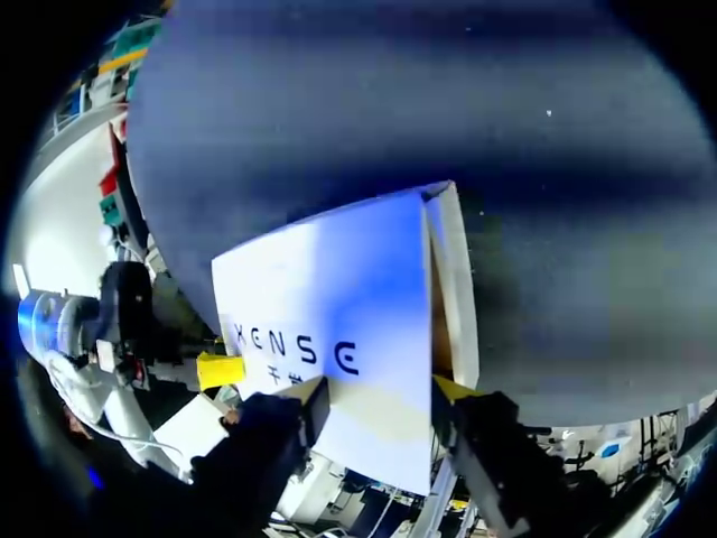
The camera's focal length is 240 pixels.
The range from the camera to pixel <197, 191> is 19.1 centimetres.
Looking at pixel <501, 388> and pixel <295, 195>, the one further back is pixel <501, 388>.
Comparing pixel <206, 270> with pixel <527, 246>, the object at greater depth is pixel <206, 270>.
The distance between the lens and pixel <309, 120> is 10.4 centimetres.
